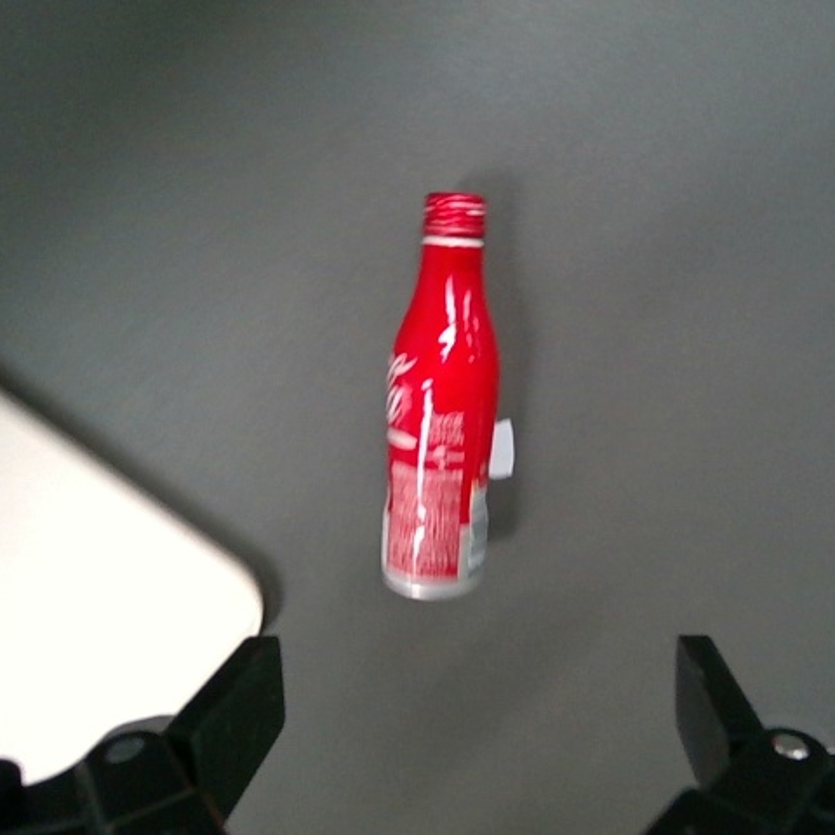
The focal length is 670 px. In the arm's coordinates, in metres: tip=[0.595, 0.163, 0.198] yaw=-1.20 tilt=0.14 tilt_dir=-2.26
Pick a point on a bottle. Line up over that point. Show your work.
Bottle: pixel (439, 456)
Where the gripper would land: (470, 454)
Gap right in the image ≈ -0.014 m
Gap up in the image ≈ 0.001 m
Image right, in the arm's axes = (cos(yaw), sin(yaw)) = (cos(-1.20), sin(-1.20)) = (0.362, -0.932)
Image up, in the arm's axes = (-sin(yaw), cos(yaw)) = (0.932, 0.362)
Move = gap right × image right + gap up × image up = -0.014 × (0.362, -0.932) + 0.001 × (0.932, 0.362) = (-0.004, 0.013) m
Target = tip + move = (0.595, 0.163) + (-0.004, 0.013) = (0.591, 0.176) m
Distance to move = √((-0.004)² + 0.013²) = 0.014 m
Already lined up (within 0.02 m)? 0.014 < 0.02, so yes
